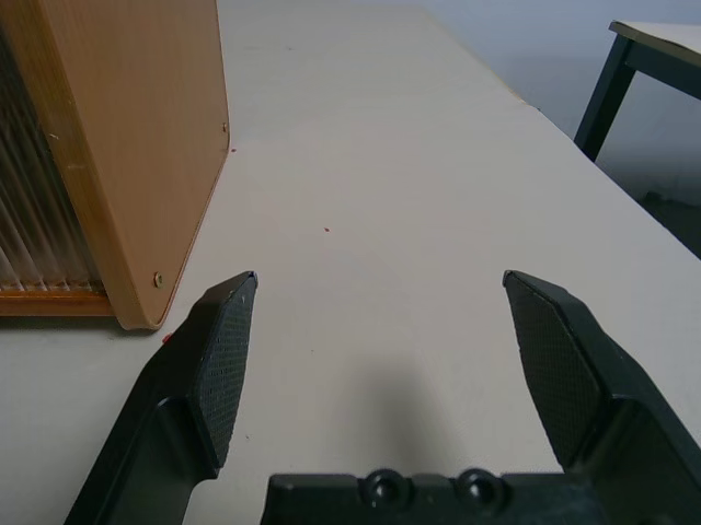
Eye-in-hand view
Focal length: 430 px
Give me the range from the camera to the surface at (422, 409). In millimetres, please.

144

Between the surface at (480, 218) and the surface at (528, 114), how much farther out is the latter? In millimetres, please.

124

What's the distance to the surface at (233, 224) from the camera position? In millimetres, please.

218

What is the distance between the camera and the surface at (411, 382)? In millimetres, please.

152

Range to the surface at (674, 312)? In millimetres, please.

187

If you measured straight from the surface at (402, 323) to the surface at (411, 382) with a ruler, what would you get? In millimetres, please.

28

